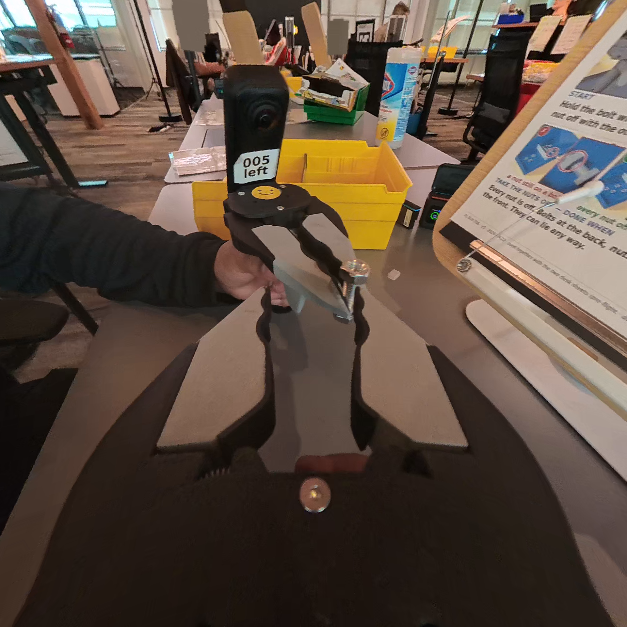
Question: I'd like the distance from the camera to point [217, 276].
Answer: Its depth is about 29.2cm.

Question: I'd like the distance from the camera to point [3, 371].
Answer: Its depth is about 46.6cm.

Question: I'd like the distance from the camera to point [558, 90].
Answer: Its depth is about 20.6cm.

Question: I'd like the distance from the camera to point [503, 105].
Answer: Its depth is about 191.6cm.

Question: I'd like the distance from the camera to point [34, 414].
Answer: Its depth is about 37.8cm.

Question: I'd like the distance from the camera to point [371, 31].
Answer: Its depth is about 211.5cm.

